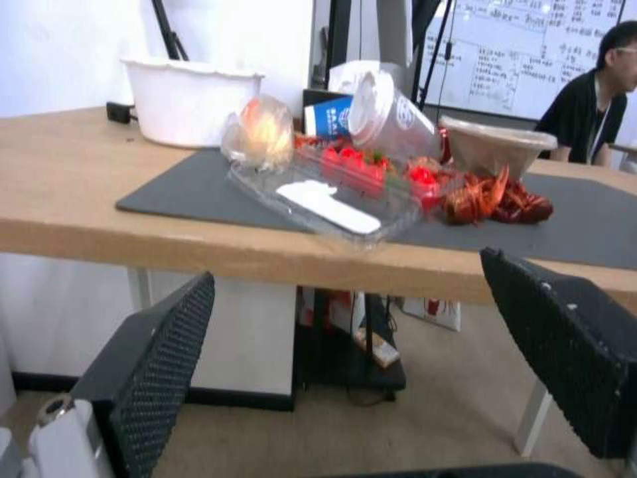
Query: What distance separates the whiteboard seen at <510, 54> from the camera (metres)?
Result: about 2.473 metres
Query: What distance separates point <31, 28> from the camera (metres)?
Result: about 0.768 metres
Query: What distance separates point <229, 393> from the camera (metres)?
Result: about 1.081 metres
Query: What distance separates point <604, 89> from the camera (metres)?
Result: about 1.637 metres
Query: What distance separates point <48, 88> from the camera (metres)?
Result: about 0.807 metres
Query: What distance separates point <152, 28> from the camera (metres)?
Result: about 0.775 metres
